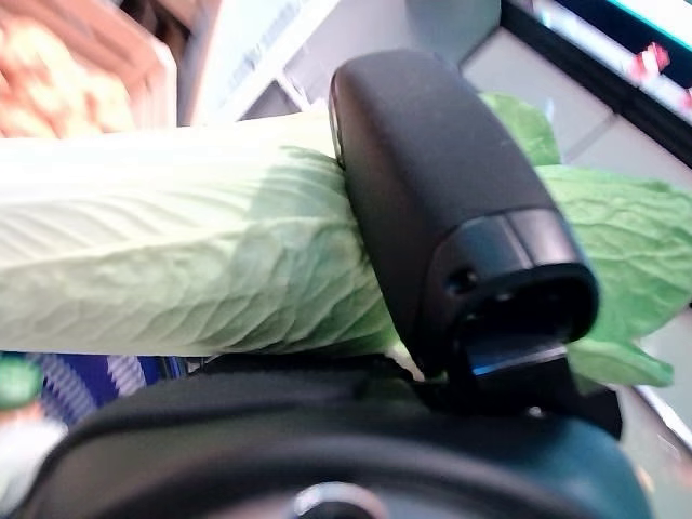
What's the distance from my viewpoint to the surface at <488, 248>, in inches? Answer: 2.0
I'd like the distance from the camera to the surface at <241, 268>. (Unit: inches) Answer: 3.3
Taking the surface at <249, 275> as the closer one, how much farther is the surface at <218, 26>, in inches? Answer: 20.4
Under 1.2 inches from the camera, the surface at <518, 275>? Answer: no
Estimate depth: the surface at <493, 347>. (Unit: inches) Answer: 2.1
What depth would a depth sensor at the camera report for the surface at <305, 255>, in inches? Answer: 3.3
